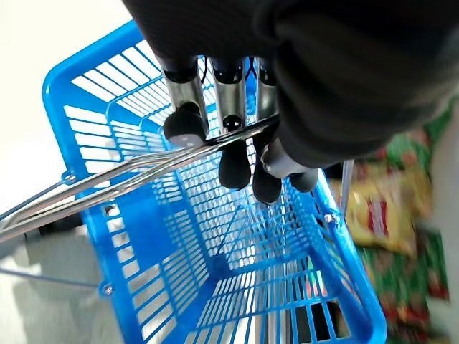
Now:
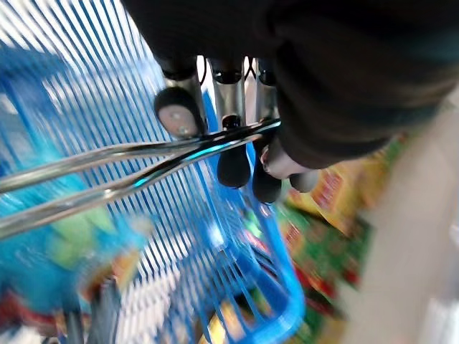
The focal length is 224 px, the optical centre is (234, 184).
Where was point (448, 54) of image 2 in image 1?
on the gripper
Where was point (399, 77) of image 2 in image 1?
on the gripper
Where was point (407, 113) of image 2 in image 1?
on the gripper
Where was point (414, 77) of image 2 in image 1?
on the gripper
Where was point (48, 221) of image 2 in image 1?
moved
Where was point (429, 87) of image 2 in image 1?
on the gripper
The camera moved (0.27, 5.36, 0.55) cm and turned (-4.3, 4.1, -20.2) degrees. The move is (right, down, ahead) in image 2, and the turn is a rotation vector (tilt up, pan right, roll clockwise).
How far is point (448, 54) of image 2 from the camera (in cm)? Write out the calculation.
In image 1: it moves with the camera, so can't triangulate
Depth by eye ≈ 4.2 cm
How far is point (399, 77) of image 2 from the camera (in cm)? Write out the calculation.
In image 1: it moves with the camera, so can't triangulate
Depth by eye ≈ 4.7 cm
